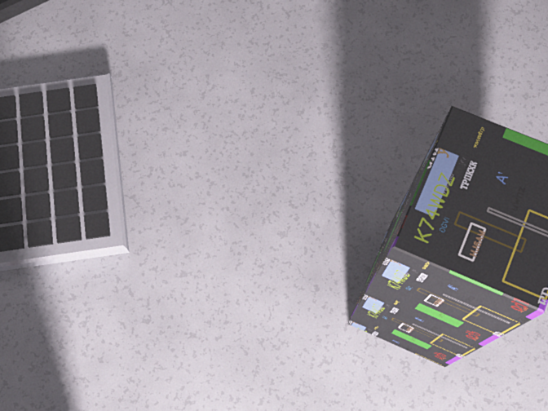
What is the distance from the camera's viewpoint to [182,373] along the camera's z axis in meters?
0.509

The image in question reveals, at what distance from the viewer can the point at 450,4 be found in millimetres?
595

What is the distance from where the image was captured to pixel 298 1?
0.595m

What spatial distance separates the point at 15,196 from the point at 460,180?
313 millimetres

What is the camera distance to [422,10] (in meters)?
0.593

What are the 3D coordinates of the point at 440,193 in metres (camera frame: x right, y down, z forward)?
(0.072, -0.005, 0.346)

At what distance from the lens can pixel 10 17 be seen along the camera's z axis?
0.587m

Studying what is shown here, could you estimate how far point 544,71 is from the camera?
1.898ft

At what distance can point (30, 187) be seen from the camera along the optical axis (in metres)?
0.529

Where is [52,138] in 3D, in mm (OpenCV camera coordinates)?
(-152, -46, 544)

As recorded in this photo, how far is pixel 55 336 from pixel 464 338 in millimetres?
260

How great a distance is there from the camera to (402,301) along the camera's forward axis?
41.0 cm

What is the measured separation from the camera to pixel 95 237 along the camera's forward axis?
521 millimetres

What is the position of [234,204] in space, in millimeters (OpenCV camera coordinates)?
(-27, -1, 545)
